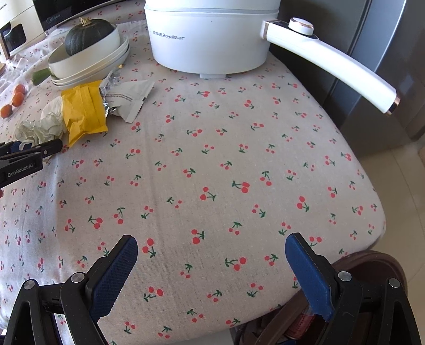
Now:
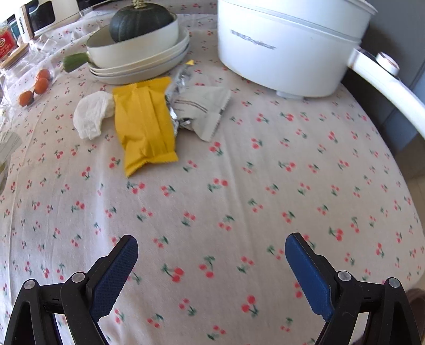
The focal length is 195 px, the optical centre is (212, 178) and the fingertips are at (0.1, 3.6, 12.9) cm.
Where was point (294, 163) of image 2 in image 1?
[201, 129]
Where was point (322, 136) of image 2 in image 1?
[237, 104]
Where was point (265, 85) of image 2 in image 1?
[187, 71]
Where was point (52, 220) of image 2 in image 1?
[24, 199]
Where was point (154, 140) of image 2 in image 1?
[91, 118]
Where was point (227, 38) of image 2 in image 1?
[152, 38]
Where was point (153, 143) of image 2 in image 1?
[90, 120]
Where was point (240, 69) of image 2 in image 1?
[166, 62]
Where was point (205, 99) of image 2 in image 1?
[131, 91]
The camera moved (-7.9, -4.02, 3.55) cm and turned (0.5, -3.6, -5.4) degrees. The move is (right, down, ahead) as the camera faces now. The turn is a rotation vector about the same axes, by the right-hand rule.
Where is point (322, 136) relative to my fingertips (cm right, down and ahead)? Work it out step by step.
In image 1: (237, 104)
Lens distortion: too large to triangulate
Estimated depth ≈ 21.2 cm
Right of the camera ≈ 13.7 cm
Down from the camera ≈ -5.3 cm
Offset = (right, down, depth) - fingertips = (13.7, -5.3, 21.2) - (0.1, 3.6, 12.9) = (13.6, -8.9, 8.3) cm
Between the fingers? no
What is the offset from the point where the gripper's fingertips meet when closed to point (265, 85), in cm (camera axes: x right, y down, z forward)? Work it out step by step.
In image 1: (187, 71)
Lens distortion: too large to triangulate
Estimated depth ≈ 23.2 cm
Right of the camera ≈ 7.0 cm
Down from the camera ≈ -12.4 cm
Offset = (right, down, depth) - fingertips = (7.0, -12.4, 23.2) - (0.1, 3.6, 12.9) = (6.9, -16.0, 10.3) cm
Between the fingers? no
